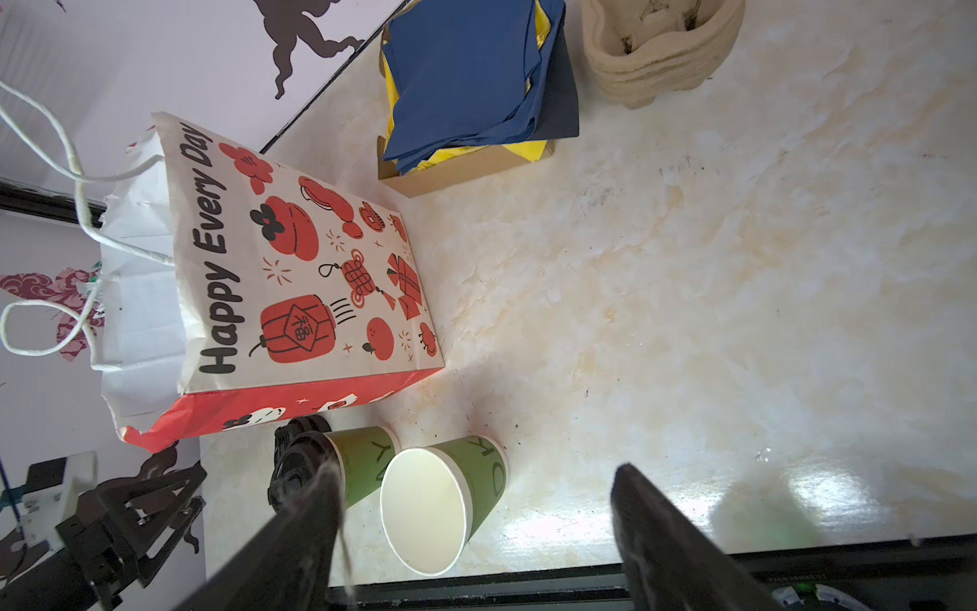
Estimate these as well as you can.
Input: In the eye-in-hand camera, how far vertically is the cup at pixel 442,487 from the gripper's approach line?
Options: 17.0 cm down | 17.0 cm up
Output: 17.0 cm down
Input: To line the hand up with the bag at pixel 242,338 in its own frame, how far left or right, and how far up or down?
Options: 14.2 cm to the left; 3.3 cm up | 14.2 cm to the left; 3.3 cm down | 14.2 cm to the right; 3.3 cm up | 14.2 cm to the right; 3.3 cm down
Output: 14.2 cm to the left; 3.3 cm down
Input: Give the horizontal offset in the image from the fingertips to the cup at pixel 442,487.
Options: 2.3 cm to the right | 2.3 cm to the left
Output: 2.3 cm to the left
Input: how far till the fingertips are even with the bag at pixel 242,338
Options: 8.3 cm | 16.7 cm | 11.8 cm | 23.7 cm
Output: 11.8 cm
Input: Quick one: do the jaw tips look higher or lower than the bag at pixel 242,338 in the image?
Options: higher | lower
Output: lower
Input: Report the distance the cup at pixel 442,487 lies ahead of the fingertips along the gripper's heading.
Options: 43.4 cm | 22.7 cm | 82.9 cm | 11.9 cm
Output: 11.9 cm
